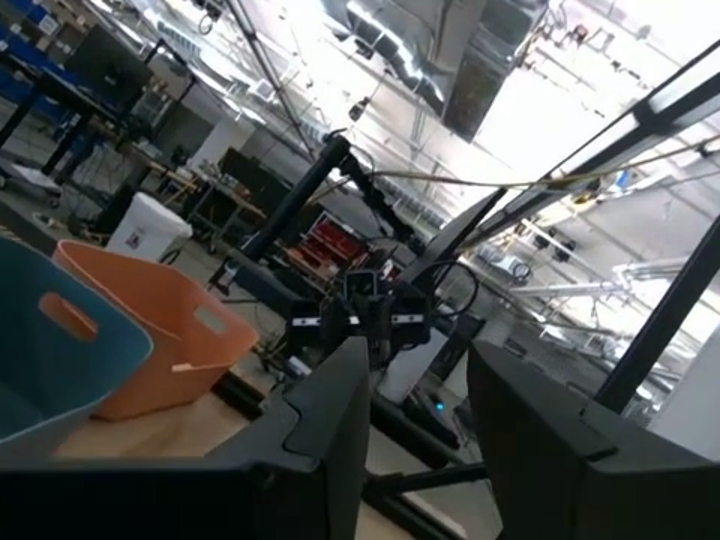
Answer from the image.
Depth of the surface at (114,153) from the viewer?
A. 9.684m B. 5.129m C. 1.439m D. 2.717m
B.
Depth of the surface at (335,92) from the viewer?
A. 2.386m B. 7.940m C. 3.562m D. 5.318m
D.
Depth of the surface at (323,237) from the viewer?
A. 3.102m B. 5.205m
B.
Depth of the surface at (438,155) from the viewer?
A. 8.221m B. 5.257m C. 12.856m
B.
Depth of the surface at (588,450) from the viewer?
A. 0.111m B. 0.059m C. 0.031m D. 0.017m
B.
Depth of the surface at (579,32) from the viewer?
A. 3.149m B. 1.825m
A.
